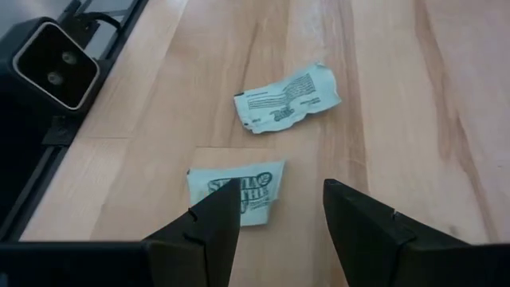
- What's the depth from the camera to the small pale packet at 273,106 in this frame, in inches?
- 6.0 in
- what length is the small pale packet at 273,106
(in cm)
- 5.7 cm
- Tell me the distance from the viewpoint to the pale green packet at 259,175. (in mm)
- 133 mm
